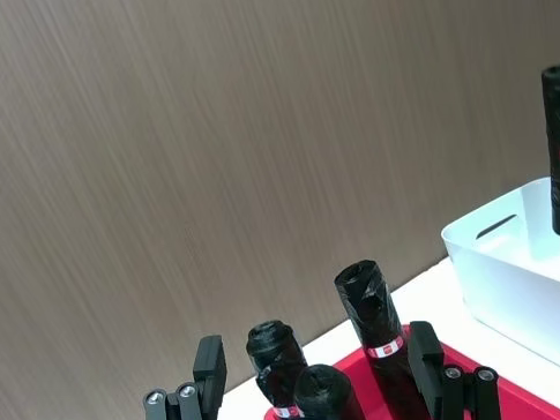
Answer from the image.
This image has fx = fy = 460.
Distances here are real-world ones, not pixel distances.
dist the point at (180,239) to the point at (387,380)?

I'd say 0.272 m.

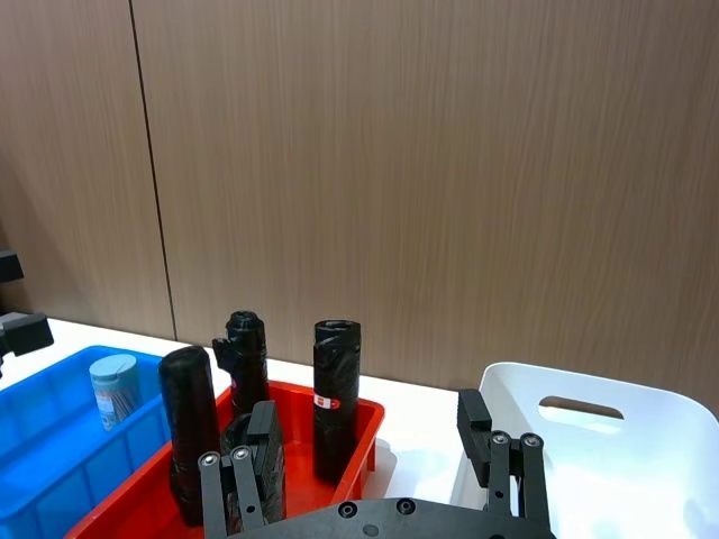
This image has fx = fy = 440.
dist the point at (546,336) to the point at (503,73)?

I'd say 0.319 m.

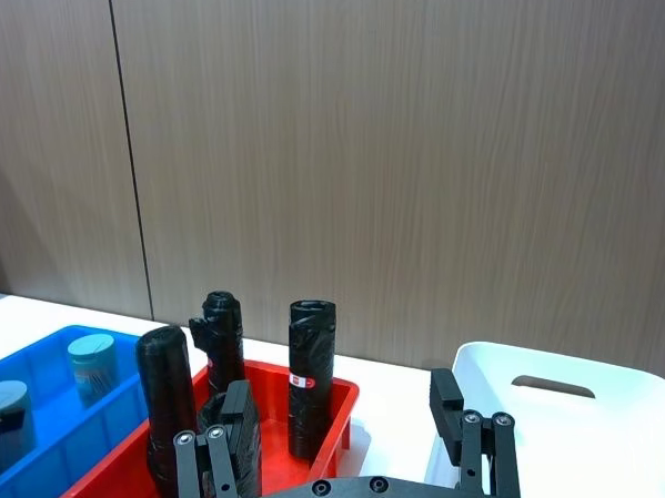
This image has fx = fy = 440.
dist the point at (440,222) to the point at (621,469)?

I'd say 0.319 m.

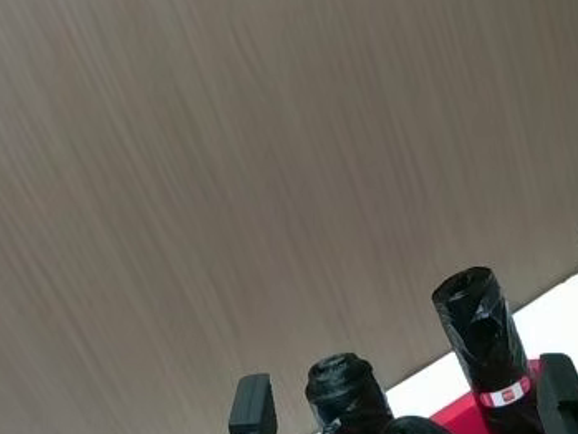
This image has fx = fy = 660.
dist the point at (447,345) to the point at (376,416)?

I'd say 0.284 m.

